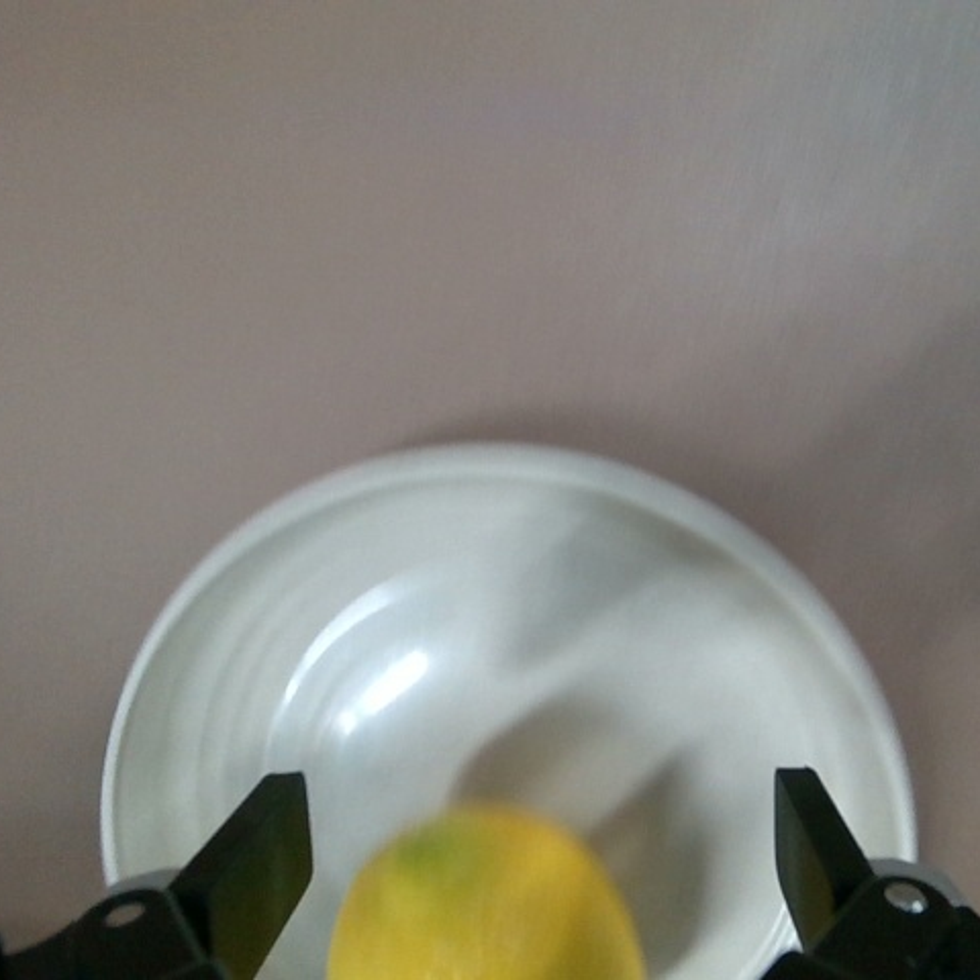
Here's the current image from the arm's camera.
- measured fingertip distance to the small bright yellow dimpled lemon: 1.2 inches.
